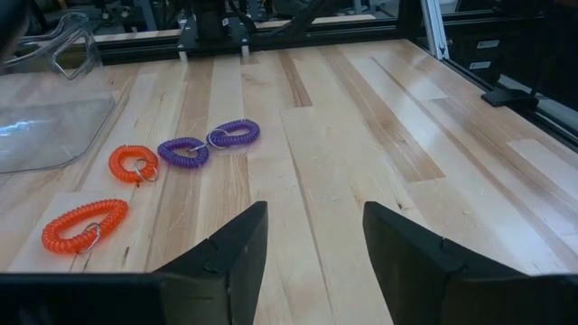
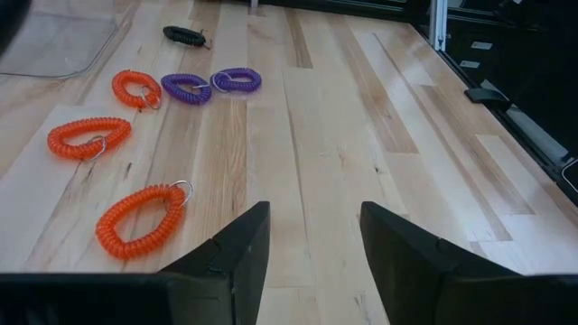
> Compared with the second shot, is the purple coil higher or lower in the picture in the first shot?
Lower.
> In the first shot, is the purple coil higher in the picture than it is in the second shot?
No.
